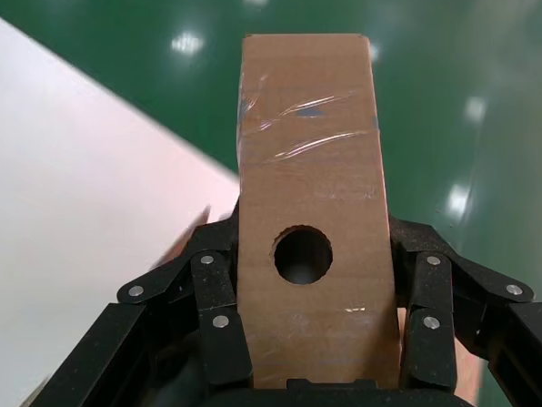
the point at x=217, y=5 observed depth - 35.1 inches.
the point at x=386, y=120 depth value - 32.5 inches.
the point at x=449, y=218 or the point at x=426, y=15 in front - The point at x=449, y=218.
camera-to-point at x=472, y=19 distance - 42.0 inches.
